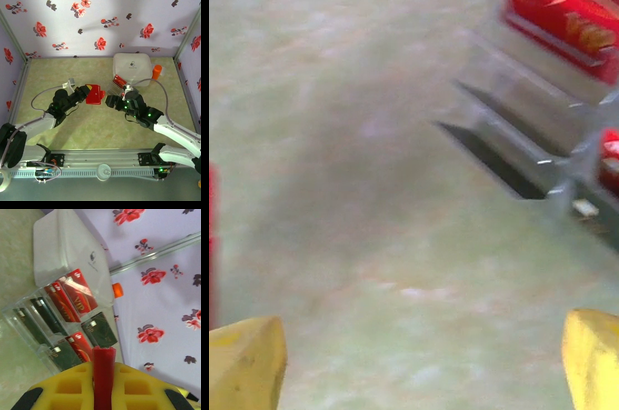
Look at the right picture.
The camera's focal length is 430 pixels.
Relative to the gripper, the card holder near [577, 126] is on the right.
